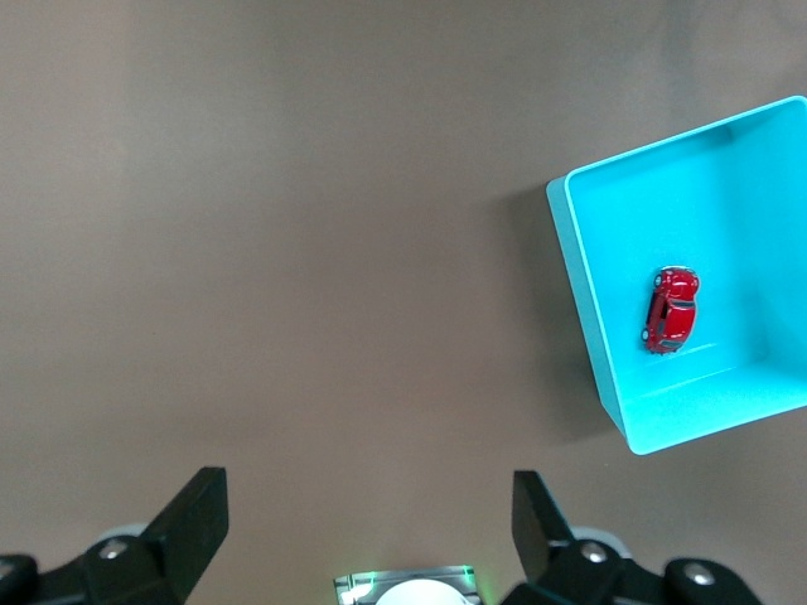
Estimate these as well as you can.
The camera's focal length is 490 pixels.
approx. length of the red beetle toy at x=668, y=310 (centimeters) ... 10
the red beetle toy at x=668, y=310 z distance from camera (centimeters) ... 56
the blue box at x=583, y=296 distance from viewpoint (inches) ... 21
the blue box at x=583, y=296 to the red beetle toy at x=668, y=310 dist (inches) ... 4
